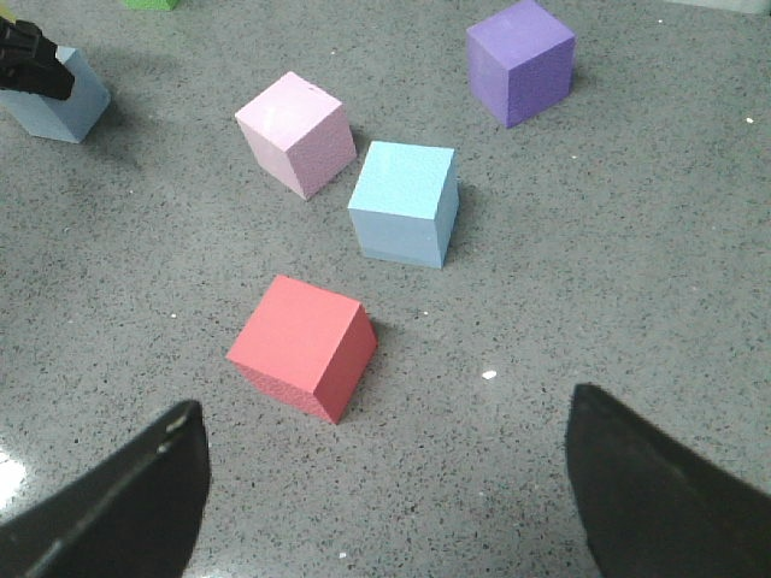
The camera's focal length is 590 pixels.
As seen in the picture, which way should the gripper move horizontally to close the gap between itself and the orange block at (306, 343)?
left

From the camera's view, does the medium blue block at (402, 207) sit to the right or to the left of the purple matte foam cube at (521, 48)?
left

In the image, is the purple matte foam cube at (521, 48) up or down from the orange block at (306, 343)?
up

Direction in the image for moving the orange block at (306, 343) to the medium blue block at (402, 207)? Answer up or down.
up

